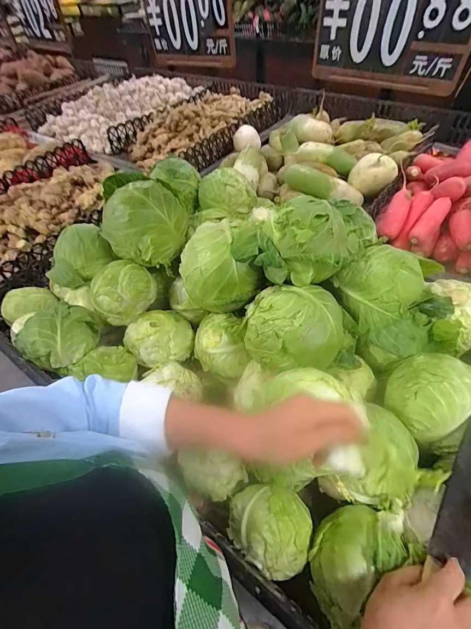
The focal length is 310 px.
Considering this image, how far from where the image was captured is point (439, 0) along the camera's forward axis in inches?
18.81

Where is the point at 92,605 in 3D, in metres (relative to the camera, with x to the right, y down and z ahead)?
(-0.096, 0.195, 0.211)

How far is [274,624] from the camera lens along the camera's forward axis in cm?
107.4

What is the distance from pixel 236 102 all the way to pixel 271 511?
1.68m

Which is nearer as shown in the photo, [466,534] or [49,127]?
[466,534]

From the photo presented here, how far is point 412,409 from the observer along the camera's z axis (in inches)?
19.66

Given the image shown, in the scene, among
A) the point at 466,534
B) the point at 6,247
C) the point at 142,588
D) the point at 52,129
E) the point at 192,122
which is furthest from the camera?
the point at 52,129

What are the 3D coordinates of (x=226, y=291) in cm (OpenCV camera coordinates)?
(-1.7, -4.2, 58.2)

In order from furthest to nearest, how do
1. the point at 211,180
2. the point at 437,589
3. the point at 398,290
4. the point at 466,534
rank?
the point at 211,180 → the point at 398,290 → the point at 466,534 → the point at 437,589

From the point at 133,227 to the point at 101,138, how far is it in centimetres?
127.5

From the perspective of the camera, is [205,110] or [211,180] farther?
[205,110]

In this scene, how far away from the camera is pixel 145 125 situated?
1467mm

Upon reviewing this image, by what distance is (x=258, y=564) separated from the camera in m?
0.43

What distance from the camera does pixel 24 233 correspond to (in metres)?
1.05

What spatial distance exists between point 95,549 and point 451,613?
0.35m

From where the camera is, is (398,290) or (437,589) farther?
(398,290)

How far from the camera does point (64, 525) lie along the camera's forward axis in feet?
0.78

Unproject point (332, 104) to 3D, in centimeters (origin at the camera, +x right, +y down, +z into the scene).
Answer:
(45.7, -98.8, 147.8)

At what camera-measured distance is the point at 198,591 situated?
23.0cm

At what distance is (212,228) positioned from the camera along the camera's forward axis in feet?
1.96

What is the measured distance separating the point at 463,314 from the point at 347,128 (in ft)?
3.47

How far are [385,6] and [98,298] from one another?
0.73 metres

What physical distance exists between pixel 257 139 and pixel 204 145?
272 millimetres
